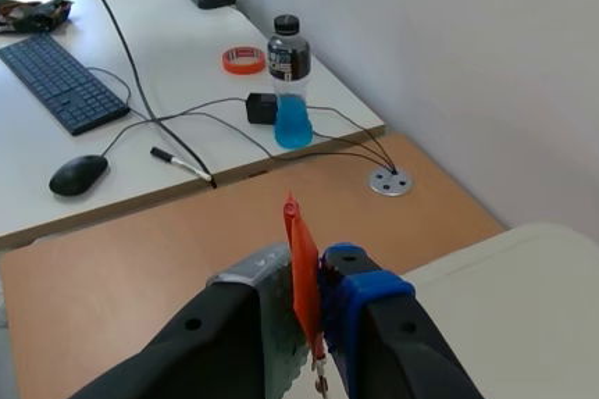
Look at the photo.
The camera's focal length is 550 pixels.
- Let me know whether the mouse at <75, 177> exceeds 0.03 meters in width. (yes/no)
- yes
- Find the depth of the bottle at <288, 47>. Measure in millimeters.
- roughly 844 millimeters
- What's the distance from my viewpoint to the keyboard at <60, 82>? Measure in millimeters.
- roughly 1063 millimeters
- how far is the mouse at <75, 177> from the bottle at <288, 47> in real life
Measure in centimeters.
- roughly 39.4 centimeters
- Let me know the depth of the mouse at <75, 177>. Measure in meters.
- roughly 0.857 meters
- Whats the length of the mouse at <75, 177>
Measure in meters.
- roughly 0.091 meters
